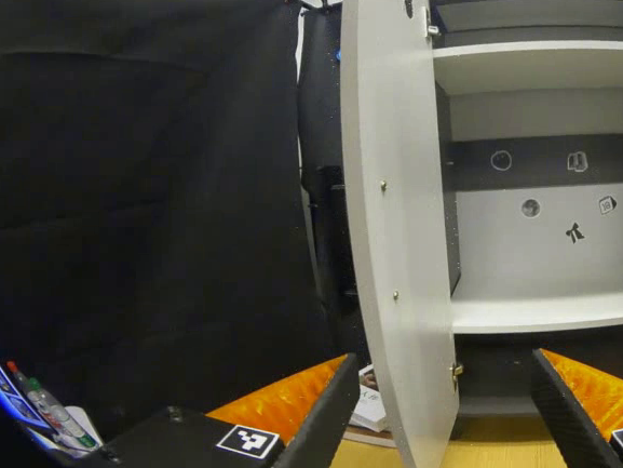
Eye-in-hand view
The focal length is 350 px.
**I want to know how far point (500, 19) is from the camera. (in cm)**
~46.8 centimeters

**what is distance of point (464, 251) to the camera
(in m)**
~0.654 meters

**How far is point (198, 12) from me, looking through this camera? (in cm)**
~72.7 centimeters

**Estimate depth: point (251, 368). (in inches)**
~39.7 inches

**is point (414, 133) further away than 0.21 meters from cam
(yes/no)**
yes

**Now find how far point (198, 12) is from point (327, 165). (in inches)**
~27.1 inches

